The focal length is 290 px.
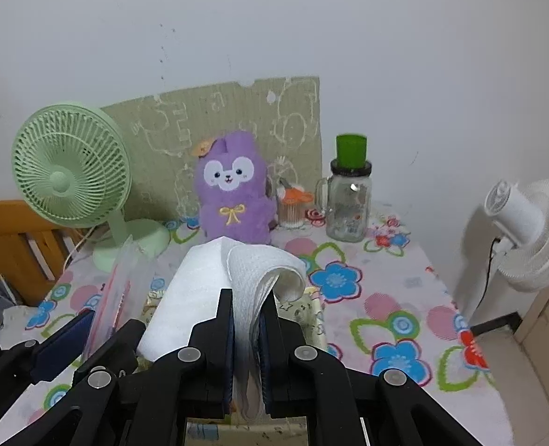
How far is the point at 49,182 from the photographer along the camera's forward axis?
0.326 m

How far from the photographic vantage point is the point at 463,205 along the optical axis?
2.147 feet

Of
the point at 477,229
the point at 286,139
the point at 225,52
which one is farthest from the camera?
the point at 477,229

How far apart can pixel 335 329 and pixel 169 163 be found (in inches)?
18.01

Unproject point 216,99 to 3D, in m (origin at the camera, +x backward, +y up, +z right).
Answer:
(-0.514, 0.239, -0.107)

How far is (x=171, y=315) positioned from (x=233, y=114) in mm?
484

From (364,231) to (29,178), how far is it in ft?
1.900

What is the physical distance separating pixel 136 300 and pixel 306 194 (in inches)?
15.72

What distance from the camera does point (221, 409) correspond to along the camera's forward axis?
63 millimetres

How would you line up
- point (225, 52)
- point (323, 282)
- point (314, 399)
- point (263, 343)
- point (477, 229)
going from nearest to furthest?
point (314, 399) < point (263, 343) < point (323, 282) < point (225, 52) < point (477, 229)

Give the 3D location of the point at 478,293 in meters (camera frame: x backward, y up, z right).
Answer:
(-0.626, -0.189, 0.564)

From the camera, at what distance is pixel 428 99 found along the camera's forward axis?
0.519 metres

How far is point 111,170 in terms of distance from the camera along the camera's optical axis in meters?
0.362

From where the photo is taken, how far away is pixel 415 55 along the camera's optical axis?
47.1 cm

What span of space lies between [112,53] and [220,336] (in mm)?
598

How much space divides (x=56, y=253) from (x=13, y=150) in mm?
444

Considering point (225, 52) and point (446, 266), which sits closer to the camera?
point (225, 52)

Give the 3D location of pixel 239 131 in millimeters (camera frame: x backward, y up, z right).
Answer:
(-539, 179, -66)

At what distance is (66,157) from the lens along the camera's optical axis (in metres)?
0.320

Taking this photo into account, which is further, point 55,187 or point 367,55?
point 367,55

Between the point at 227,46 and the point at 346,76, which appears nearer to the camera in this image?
the point at 227,46

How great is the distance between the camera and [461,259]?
751 millimetres

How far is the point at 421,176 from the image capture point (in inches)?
24.06
